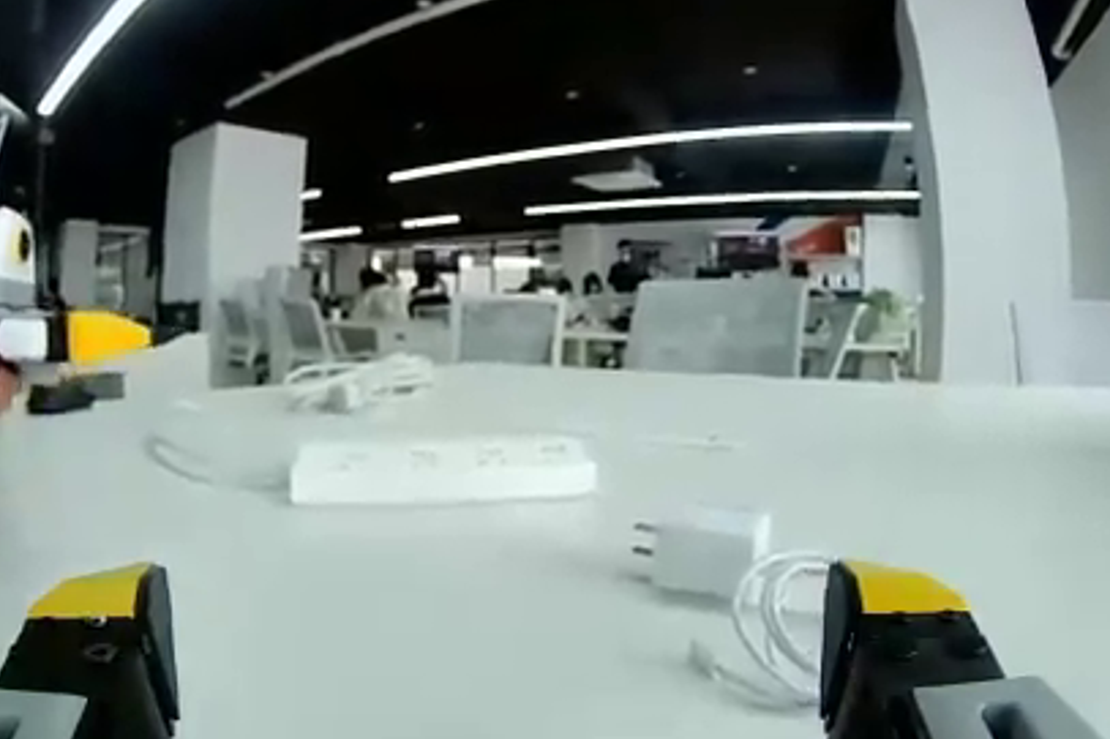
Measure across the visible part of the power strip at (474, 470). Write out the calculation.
Real size ≈ 21.0 cm
Endpoints: (289, 475), (595, 467)
Size in pixels = √((595 − 289)² + (475 − 467)²) = 306 px
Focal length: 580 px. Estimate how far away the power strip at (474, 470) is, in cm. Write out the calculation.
Depth = focal length × real size / size in pixels = 580 × 21.0 / 306 = 39.8 cm
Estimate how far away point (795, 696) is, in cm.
14.7
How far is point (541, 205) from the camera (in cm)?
501.9
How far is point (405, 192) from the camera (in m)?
5.241
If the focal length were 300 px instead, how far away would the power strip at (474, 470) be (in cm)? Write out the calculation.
Depth = focal length × real size / size in pixels = 300 × 21.0 / 306 = 20.6 cm
